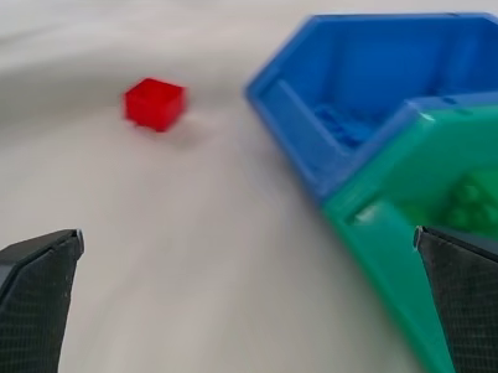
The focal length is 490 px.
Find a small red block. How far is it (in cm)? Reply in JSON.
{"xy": [154, 100], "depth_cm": 34.7}
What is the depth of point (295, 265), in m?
0.255
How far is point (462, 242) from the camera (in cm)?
8.7
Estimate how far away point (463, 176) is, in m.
0.247
